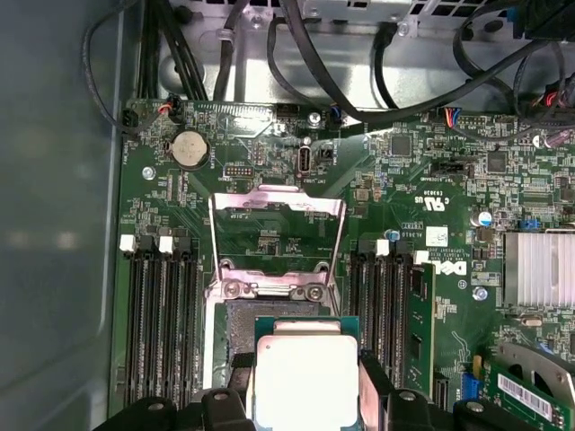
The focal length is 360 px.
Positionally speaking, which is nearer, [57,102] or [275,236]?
[57,102]

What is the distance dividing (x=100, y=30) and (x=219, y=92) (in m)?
0.070

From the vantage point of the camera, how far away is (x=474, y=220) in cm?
20.7

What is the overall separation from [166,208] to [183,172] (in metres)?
0.023

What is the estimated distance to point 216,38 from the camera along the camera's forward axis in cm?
22.6

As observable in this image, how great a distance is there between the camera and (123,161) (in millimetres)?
205

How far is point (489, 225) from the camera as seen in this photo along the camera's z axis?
0.686 feet

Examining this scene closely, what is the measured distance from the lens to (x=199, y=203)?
205mm

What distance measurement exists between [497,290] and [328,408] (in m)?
0.129

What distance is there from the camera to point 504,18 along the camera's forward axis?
0.218 m

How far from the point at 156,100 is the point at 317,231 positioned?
0.121 m

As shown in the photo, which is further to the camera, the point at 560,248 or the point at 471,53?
the point at 471,53

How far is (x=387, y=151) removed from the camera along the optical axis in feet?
0.688

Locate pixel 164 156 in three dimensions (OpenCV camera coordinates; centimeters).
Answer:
(-7.0, -3.6, 20.6)

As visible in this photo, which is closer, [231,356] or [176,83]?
[231,356]

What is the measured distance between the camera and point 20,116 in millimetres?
126

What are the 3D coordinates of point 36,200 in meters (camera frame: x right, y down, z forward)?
(-0.096, -0.007, 0.137)

